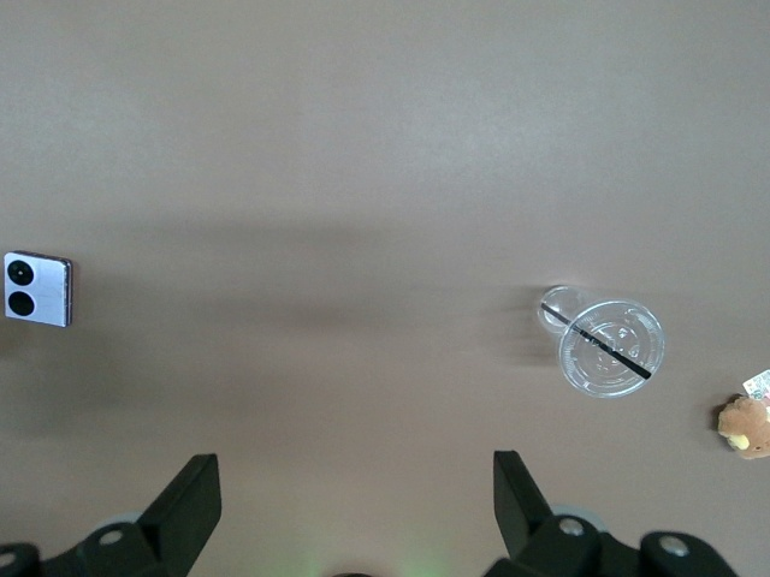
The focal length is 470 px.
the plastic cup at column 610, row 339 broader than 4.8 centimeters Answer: yes
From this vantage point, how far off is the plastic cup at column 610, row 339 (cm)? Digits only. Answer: 44.0
